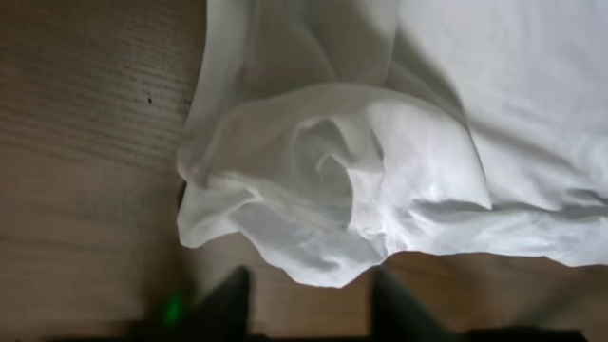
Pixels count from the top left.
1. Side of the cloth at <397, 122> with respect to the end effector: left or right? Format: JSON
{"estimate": "right"}
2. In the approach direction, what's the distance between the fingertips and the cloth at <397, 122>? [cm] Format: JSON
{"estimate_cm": 9.9}
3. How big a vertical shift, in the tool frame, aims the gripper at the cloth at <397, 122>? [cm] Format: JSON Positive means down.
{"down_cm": -2.0}
